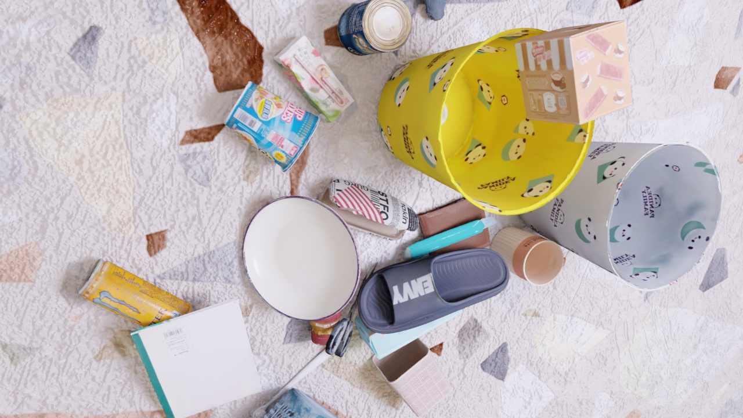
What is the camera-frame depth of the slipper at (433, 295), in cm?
85.7
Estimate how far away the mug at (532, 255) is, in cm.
96.4
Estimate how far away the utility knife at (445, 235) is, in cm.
90.9
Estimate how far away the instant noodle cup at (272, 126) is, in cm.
75.5
